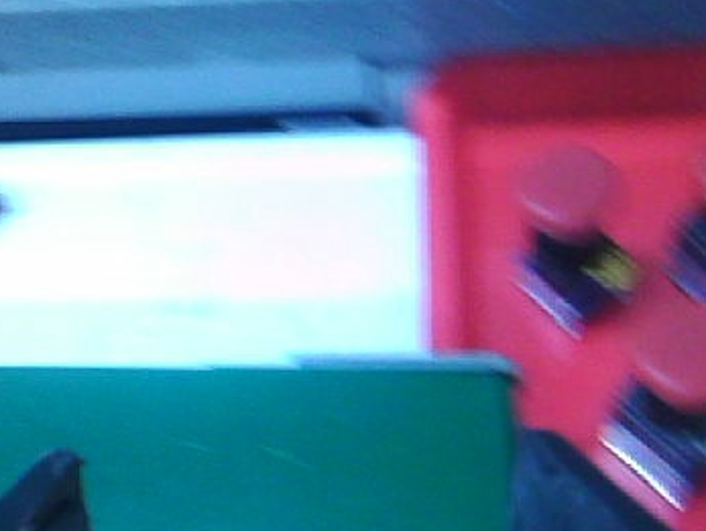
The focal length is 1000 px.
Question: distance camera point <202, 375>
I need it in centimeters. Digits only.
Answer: 35.2

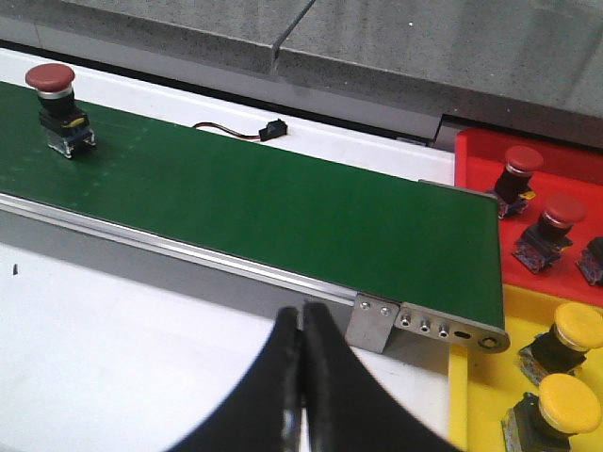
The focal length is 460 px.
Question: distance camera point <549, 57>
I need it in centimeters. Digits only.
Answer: 63.2

